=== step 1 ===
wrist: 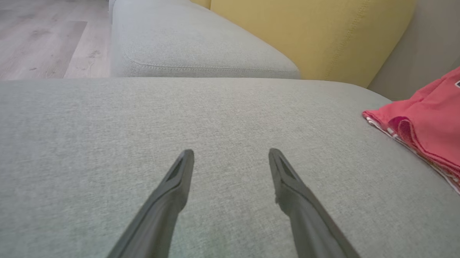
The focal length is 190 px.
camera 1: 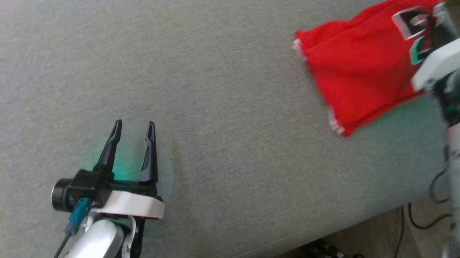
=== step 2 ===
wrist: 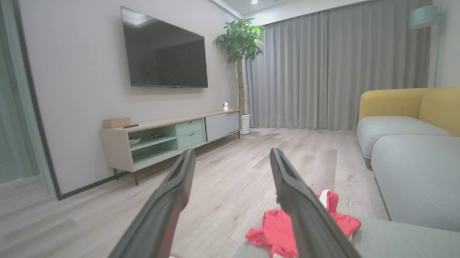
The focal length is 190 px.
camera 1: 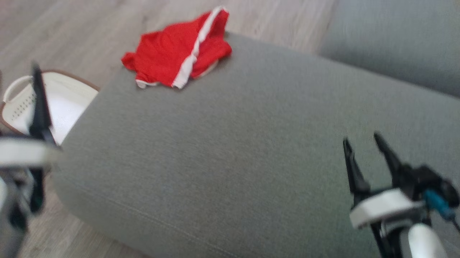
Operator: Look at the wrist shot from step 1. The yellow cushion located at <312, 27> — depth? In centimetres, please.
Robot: 65.7 centimeters.
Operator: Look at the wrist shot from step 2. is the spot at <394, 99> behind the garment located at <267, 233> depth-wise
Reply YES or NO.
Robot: YES.
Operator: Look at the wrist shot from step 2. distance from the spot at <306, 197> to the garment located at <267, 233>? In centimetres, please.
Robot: 41.5 centimeters.
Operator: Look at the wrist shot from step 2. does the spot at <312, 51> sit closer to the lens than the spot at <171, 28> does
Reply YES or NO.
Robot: NO.
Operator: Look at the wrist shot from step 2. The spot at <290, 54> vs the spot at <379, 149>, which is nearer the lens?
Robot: The spot at <379, 149>.
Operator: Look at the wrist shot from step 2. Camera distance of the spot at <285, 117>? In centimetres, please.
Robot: 396.5 centimeters.
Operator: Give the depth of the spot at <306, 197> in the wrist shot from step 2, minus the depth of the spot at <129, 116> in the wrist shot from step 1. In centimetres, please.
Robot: -11.7 centimeters.
